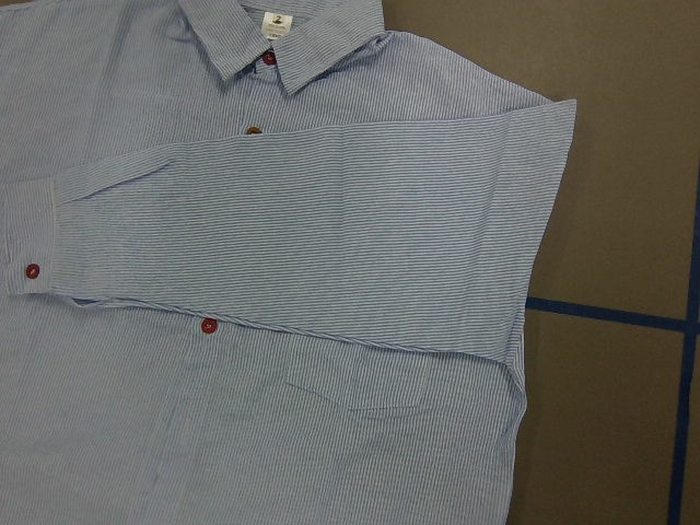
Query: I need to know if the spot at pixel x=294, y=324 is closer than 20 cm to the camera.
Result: No.
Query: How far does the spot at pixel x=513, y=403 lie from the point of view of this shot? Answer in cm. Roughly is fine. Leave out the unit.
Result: 40
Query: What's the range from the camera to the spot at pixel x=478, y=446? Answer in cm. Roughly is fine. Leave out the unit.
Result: 40
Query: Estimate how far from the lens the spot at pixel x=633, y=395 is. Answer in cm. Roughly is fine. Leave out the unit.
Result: 41
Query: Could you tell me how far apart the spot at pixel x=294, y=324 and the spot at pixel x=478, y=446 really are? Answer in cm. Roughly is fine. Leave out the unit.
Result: 18
